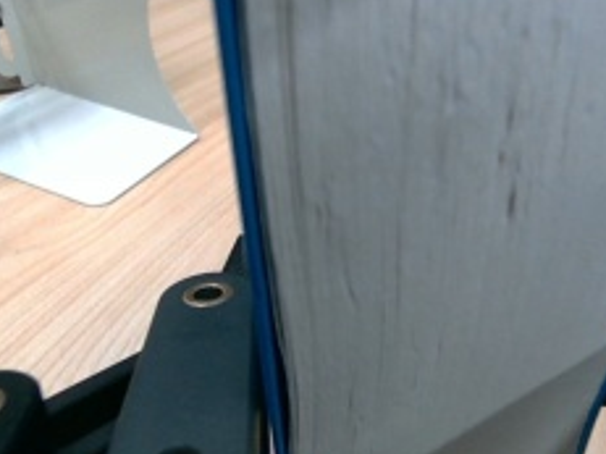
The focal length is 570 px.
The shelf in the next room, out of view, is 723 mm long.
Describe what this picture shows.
A close-up of the page edges of a thick book with a blue cover, with dark gripper parts beside it and a pale curved metal object on a light wood-grain surface behind.
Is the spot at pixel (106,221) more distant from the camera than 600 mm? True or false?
False.
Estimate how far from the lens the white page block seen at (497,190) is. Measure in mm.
About 48 mm.
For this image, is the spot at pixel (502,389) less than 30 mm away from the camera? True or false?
False.
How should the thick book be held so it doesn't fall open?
Grip both covers firmly together.
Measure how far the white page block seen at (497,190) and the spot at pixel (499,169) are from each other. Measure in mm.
About 2 mm.
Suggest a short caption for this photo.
Thick book up close at the gripper
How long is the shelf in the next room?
723 mm
